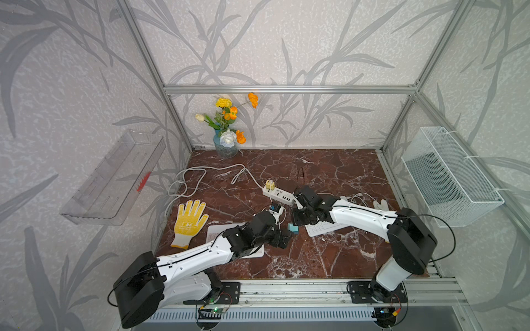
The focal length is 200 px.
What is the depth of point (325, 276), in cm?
79.1
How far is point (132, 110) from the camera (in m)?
0.80
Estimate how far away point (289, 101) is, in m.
1.04
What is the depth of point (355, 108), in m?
1.07
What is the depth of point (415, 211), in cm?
101.0
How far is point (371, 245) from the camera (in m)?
0.87
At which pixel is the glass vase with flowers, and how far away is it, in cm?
(226, 140), 90.1 cm
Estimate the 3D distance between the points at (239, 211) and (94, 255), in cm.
51.5
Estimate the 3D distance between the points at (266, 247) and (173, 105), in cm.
82.0
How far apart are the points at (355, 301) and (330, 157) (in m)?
0.71
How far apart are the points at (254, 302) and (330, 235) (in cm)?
40.3
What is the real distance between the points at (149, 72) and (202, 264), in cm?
83.3
